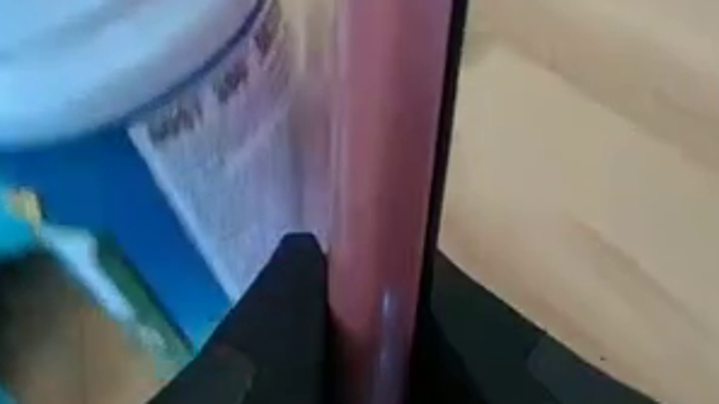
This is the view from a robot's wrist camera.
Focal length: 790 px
What is the true 3D distance from the spot at (642,95) to the spot at (168,228)? A rough figure will do. 0.20 metres.
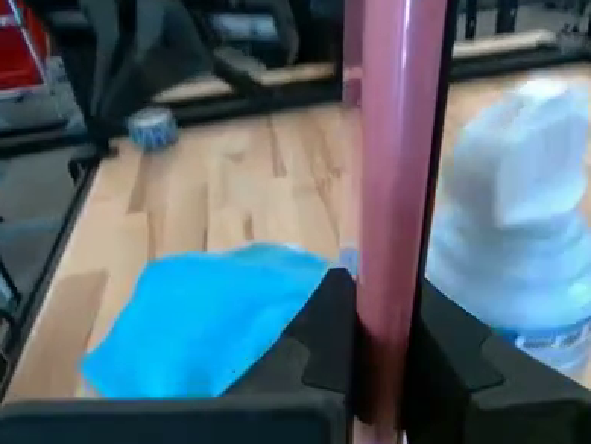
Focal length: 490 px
What is the true 3D distance from the spot at (535,368) to the spot at (196,212)? A rough figure will do. 0.48 metres.
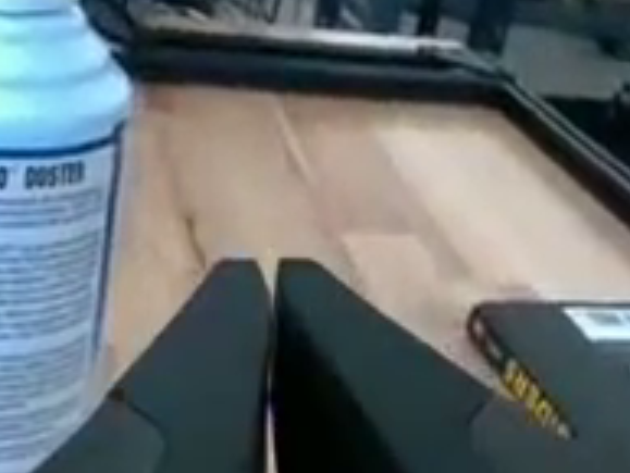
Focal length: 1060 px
What is the true 3D distance from the spot at (328,63) to the spot at (243,468)? A rough figure will do. 0.76 metres.
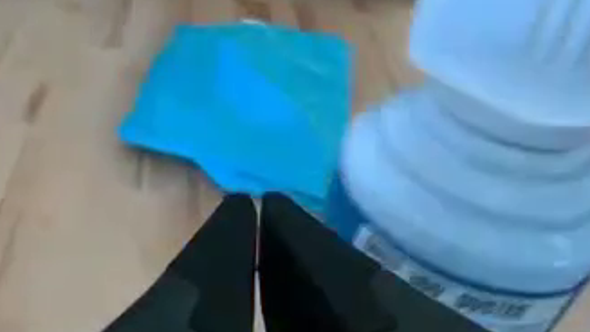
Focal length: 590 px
What is the true 3D distance from the spot at (96,98) to the spot at (27,15)? A rough figure will do. 0.14 metres.
